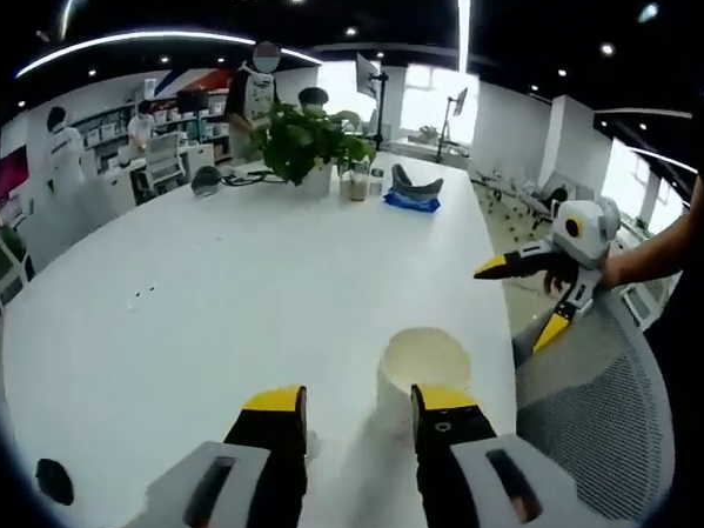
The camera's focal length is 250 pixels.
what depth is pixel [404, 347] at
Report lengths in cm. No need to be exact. Looks like 19 cm.
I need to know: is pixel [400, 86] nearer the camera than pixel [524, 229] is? No.
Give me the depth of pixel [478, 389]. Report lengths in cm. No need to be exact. The depth is 26 cm.
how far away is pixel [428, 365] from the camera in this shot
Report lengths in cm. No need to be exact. Somewhere near 17 cm.
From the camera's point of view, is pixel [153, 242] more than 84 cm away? No.
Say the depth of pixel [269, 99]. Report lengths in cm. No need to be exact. The depth is 134 cm.
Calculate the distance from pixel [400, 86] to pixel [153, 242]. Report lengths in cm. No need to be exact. About 558 cm apart.
